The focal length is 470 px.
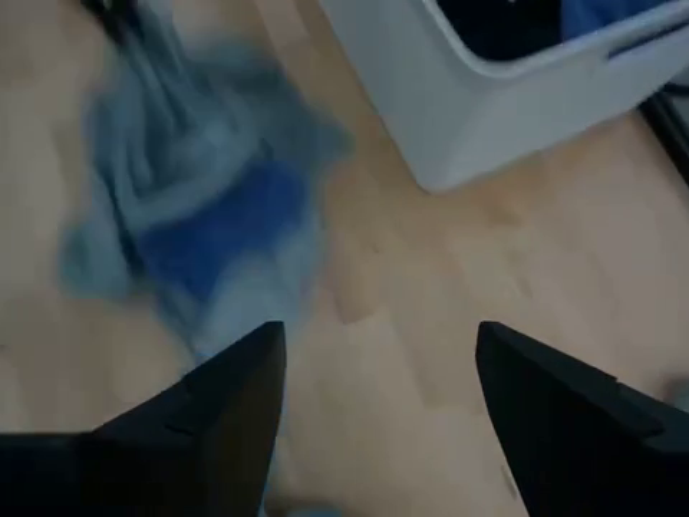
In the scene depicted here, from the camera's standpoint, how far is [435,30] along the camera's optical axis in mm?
294

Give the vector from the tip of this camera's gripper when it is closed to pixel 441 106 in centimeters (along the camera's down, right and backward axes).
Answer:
(-13.1, 6.3, -23.5)

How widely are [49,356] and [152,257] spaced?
135 mm

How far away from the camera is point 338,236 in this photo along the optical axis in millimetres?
475

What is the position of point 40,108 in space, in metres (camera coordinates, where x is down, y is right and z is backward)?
(-0.171, -0.346, -0.518)

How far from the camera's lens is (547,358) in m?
0.09

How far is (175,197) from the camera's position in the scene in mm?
483

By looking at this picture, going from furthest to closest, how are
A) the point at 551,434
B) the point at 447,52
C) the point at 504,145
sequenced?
1. the point at 504,145
2. the point at 447,52
3. the point at 551,434

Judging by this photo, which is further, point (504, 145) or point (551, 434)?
point (504, 145)

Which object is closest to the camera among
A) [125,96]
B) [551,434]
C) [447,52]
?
[551,434]

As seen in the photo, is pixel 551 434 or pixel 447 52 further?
pixel 447 52

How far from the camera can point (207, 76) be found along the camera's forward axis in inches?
20.72

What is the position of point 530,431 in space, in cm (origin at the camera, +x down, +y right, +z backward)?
(3.1, 3.3, -8.3)

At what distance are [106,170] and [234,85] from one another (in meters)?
0.17

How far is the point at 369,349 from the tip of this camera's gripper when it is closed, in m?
0.34

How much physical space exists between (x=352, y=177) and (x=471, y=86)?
0.712 feet

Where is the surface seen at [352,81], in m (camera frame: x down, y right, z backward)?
(-0.200, 0.009, -0.526)

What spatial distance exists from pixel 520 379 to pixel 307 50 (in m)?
0.53

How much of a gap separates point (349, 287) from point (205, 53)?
32.4 cm

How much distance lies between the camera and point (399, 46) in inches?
14.45

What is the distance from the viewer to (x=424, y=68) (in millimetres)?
340

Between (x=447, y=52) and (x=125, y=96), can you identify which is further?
(x=125, y=96)

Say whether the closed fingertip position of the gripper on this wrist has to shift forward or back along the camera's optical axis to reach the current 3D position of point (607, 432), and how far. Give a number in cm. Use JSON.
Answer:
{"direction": "back", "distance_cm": 4.7}

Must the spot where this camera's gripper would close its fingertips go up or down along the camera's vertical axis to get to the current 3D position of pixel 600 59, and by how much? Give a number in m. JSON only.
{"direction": "up", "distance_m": 0.151}

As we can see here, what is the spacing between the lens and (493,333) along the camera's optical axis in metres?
0.10

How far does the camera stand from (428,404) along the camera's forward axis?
43.1 centimetres

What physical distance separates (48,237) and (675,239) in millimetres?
644
